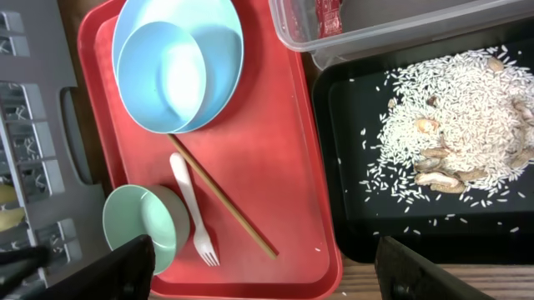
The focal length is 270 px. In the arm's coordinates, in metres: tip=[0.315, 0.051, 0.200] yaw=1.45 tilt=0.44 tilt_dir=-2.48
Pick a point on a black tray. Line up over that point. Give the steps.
Black tray: at (335, 167)
Spot straight below the gripper: (323, 164)
Gap right in the picture ≈ 0.009 m
Gap up in the picture ≈ -0.006 m
Picture right, in the arm's axes = (cos(yaw), sin(yaw)) = (cos(1.45), sin(1.45)) = (0.121, 0.993)
Picture up, in the arm's axes = (-sin(yaw), cos(yaw)) = (-0.993, 0.121)
Move = gap right × picture right + gap up × picture up = 0.009 × (0.121, 0.993) + (-0.006) × (-0.993, 0.121) = (0.007, 0.008) m
New position = tip + move = (0.315, 0.051) + (0.007, 0.008) = (0.322, 0.059) m
Distance to move = √(0.007² + 0.008²) = 0.011 m
Lined up already (within 0.02 m)? 0.011 < 0.02, so yes
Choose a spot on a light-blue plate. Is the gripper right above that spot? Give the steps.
Light-blue plate: at (219, 33)
Spot straight below the gripper: (323, 164)
Gap right in the picture ≈ -0.124 m
Gap up in the picture ≈ 0.139 m
Picture right, in the arm's axes = (cos(yaw), sin(yaw)) = (cos(1.45), sin(1.45)) = (0.121, 0.993)
Picture up, in the arm's axes = (-sin(yaw), cos(yaw)) = (-0.993, 0.121)
Move = gap right × picture right + gap up × picture up = -0.124 × (0.121, 0.993) + 0.139 × (-0.993, 0.121) = (-0.153, -0.106) m
New position = tip + move = (0.315, 0.051) + (-0.153, -0.106) = (0.162, -0.055) m
Distance to move = √((-0.153)² + (-0.106)²) = 0.186 m
Lined up (within 0.02 m)? 0.186 ≥ 0.02, so no
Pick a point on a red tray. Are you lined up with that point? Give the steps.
Red tray: at (291, 125)
Spot straight below the gripper: (323, 164)
Gap right in the picture ≈ -0.040 m
Gap up in the picture ≈ 0.036 m
Picture right, in the arm's axes = (cos(yaw), sin(yaw)) = (cos(1.45), sin(1.45)) = (0.121, 0.993)
Picture up, in the arm's axes = (-sin(yaw), cos(yaw)) = (-0.993, 0.121)
Move = gap right × picture right + gap up × picture up = -0.040 × (0.121, 0.993) + 0.036 × (-0.993, 0.121) = (-0.041, -0.035) m
New position = tip + move = (0.315, 0.051) + (-0.041, -0.035) = (0.274, 0.016) m
Distance to move = √((-0.041)² + (-0.035)²) = 0.054 m
Lined up (within 0.02 m)? 0.054 ≥ 0.02, so no
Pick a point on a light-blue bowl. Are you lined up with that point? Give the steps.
Light-blue bowl: at (163, 67)
Spot straight below the gripper: (323, 164)
Gap right in the picture ≈ -0.206 m
Gap up in the picture ≈ 0.107 m
Picture right, in the arm's axes = (cos(yaw), sin(yaw)) = (cos(1.45), sin(1.45)) = (0.121, 0.993)
Picture up, in the arm's axes = (-sin(yaw), cos(yaw)) = (-0.993, 0.121)
Move = gap right × picture right + gap up × picture up = -0.206 × (0.121, 0.993) + 0.107 × (-0.993, 0.121) = (-0.131, -0.192) m
New position = tip + move = (0.315, 0.051) + (-0.131, -0.192) = (0.184, -0.141) m
Distance to move = √((-0.131)² + (-0.192)²) = 0.232 m
Lined up (within 0.02 m)? 0.232 ≥ 0.02, so no
